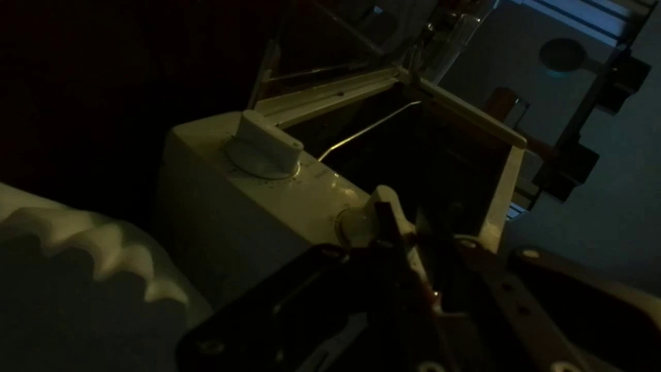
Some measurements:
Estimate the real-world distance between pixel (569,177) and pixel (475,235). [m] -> Around 0.414 m.
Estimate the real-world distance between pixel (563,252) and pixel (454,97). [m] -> Around 2.385 m.
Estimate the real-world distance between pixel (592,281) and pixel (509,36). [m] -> Around 0.713 m.
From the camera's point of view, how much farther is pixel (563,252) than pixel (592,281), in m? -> Around 2.266 m.
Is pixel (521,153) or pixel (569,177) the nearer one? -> Pixel (521,153).
